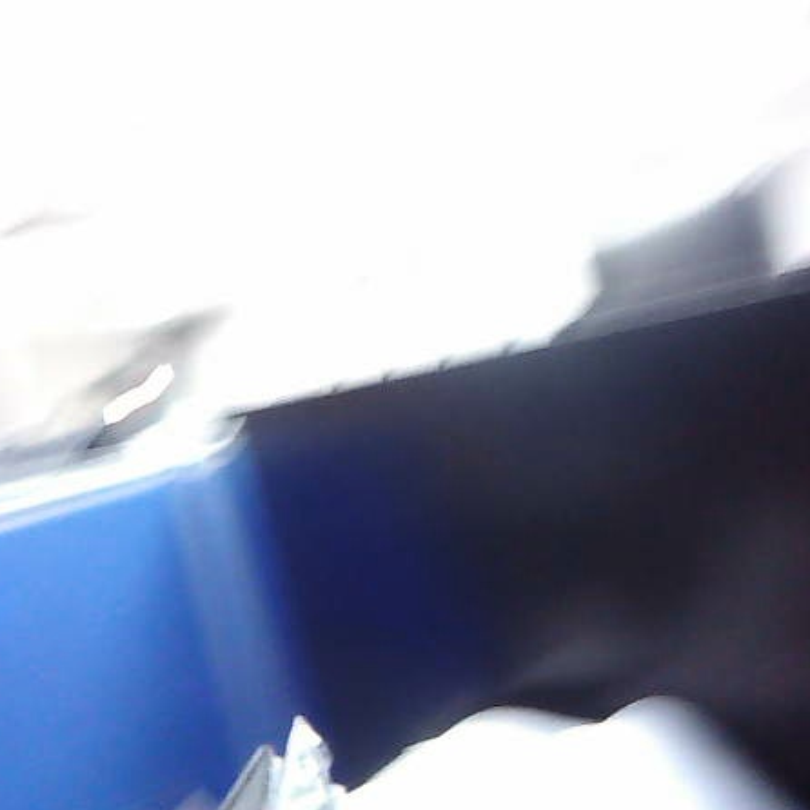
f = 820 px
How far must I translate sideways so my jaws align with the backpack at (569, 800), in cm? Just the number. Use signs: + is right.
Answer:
10.7
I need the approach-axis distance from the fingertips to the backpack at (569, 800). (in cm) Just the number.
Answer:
19.0
